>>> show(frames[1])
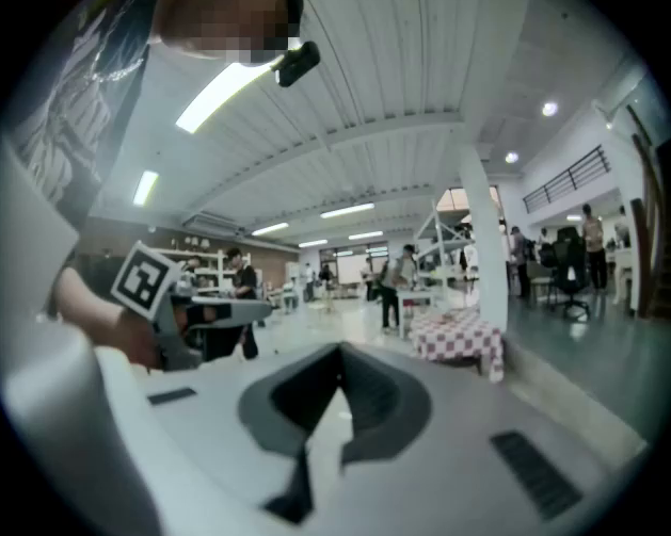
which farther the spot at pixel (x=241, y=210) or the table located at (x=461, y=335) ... spot at pixel (x=241, y=210)
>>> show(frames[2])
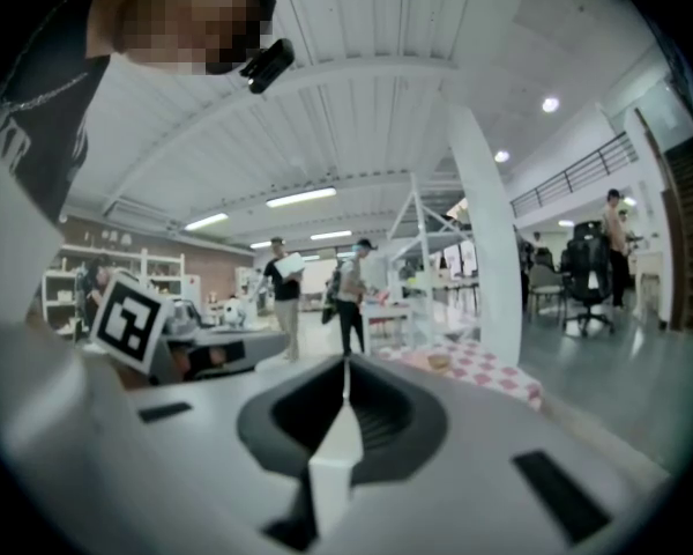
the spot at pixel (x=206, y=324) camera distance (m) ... 2.9
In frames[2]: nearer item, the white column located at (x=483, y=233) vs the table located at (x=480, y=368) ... table
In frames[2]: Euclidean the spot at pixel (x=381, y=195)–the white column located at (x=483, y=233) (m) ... 2.9
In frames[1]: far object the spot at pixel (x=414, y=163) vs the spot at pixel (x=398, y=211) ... spot at pixel (x=398, y=211)
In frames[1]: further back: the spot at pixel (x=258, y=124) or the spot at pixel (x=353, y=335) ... spot at pixel (x=353, y=335)
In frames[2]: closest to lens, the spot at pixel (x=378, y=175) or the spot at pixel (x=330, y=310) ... spot at pixel (x=330, y=310)
